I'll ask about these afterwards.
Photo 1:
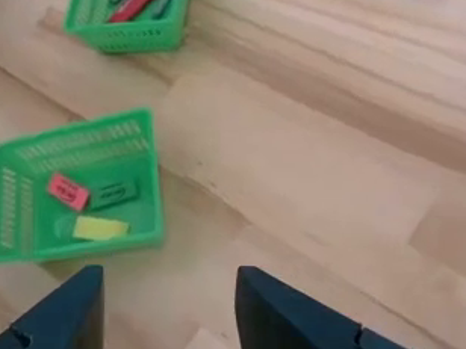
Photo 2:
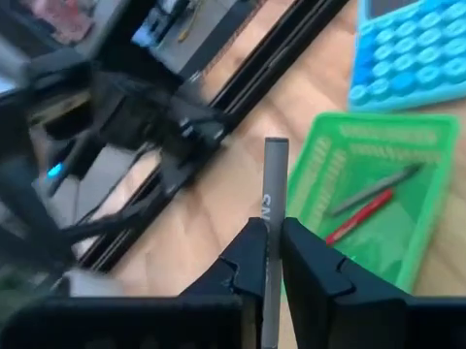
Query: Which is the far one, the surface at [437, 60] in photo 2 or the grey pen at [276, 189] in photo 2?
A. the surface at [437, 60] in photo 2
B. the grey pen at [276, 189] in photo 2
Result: A
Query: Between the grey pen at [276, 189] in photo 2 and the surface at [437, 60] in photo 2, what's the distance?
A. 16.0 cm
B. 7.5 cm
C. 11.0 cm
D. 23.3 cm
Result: D
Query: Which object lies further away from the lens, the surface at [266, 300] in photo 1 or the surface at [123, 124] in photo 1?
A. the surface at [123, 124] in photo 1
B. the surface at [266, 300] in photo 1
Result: A
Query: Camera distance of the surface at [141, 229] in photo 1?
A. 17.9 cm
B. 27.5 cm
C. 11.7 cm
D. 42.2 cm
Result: D
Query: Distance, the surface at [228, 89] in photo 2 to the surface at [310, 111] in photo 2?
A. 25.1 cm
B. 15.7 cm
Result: B
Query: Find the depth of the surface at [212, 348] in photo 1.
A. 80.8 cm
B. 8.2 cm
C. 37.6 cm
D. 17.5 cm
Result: C
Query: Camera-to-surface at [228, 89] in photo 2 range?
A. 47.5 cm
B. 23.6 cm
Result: A
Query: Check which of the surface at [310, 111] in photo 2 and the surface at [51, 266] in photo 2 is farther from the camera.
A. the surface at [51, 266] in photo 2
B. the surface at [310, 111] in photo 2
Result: B
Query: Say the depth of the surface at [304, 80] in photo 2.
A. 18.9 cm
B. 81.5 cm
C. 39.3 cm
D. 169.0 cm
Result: C
